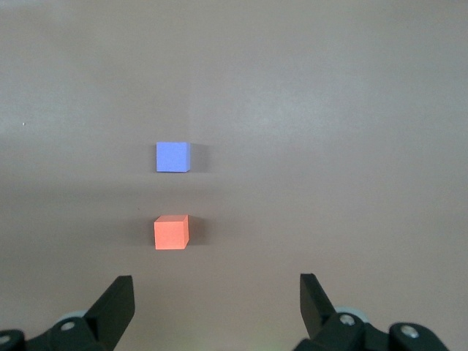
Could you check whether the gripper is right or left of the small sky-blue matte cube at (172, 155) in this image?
right
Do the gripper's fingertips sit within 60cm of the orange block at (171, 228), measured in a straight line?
yes
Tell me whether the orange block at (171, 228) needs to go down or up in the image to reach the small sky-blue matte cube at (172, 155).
up
